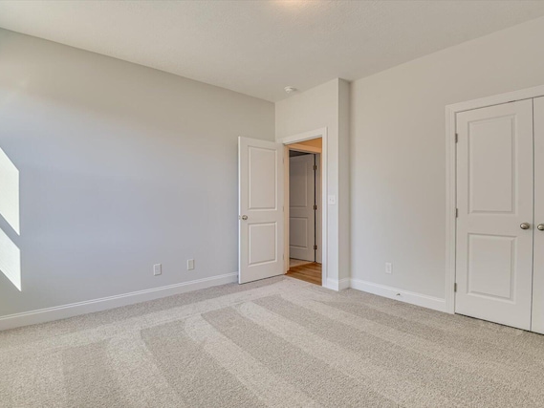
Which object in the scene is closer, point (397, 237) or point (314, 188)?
point (397, 237)

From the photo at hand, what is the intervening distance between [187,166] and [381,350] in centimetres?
287

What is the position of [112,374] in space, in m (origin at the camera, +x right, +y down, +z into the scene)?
(-1.06, 1.13, 1.89)

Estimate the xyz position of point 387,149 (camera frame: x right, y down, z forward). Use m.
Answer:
(1.37, -0.65, 3.40)

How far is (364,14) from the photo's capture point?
7.79 ft

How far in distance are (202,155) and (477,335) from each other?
345cm

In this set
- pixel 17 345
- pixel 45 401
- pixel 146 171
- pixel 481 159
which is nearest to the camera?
pixel 45 401

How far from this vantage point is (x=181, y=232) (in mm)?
3564

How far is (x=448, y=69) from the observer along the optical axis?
114 inches

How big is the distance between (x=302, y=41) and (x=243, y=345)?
2.79m

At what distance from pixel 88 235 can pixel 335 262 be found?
285cm

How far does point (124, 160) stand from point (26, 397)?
220cm

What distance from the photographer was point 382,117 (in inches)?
136

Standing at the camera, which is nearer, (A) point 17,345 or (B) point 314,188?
(A) point 17,345

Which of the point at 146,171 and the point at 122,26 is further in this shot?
the point at 146,171

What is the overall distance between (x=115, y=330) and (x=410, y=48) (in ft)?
12.8

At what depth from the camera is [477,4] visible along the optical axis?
2252 mm

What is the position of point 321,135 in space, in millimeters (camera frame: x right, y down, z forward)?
(670, -931, 3870)

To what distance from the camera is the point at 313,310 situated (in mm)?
2984

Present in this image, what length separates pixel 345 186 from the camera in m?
3.75

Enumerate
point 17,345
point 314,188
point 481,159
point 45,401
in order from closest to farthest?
point 45,401
point 17,345
point 481,159
point 314,188

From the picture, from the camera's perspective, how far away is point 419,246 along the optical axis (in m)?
3.15

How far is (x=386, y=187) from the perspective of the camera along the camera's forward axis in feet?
11.2
